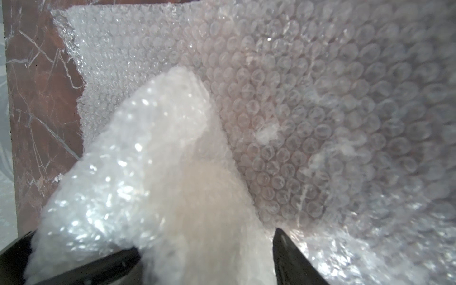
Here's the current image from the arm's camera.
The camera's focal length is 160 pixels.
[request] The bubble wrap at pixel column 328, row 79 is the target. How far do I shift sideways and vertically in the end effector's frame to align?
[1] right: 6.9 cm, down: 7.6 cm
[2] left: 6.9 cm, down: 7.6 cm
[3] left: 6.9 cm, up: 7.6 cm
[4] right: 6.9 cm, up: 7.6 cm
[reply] 4
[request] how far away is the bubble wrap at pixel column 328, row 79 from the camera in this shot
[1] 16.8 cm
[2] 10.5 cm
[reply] 2
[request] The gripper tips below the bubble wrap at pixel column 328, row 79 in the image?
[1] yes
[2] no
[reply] 1
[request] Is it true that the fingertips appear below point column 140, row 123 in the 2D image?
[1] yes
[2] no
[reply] 1
